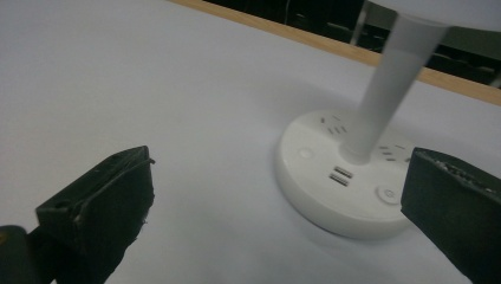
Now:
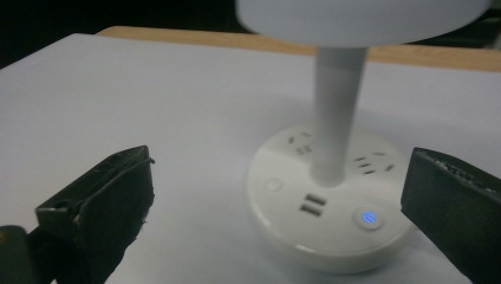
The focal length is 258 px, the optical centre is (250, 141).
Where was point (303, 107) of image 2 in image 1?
[327, 97]
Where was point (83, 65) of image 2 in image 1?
[109, 12]
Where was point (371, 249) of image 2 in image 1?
[389, 219]
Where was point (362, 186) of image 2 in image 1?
[384, 169]
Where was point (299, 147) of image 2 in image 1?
[329, 127]
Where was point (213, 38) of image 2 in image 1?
[243, 18]
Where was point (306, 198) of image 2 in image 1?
[334, 169]
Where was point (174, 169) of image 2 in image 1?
[202, 126]
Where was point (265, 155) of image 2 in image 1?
[298, 127]
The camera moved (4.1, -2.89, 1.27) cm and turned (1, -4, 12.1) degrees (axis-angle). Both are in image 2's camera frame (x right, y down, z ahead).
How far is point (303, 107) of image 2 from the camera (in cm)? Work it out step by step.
Match in image 1: (327, 97)
Lens distortion: small
Without the rotation = (327, 97) rotated by (-1, 4, -12.1) degrees = (336, 83)
Disparity in x = 336 - 303 = 33 px
Pixels from centre = 336 - 250 = 86 px
Depth = (focal length * move right - pixels from centre * move ahead) / disparity = (258 * 4.1 - 86 * 1.27) / 33 = (1057.8 - 109.22) / 33 = 948.58 / 33 = 28.7 cm
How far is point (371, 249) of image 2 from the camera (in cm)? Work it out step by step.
Match in image 1: (389, 219)
Lens distortion: small
Without the rotation = (389, 219) rotated by (-1, 4, -12.1) degrees = (428, 193)
Disparity in x = 428 - 371 = 57 px
Pixels from centre = 428 - 250 = 178 px
Depth = (focal length * move right - pixels from centre * move ahead) / disparity = (258 * 4.1 - 178 * 1.27) / 57 = (1057.8 - 226.06) / 57 = 831.74 / 57 = 14.6 cm
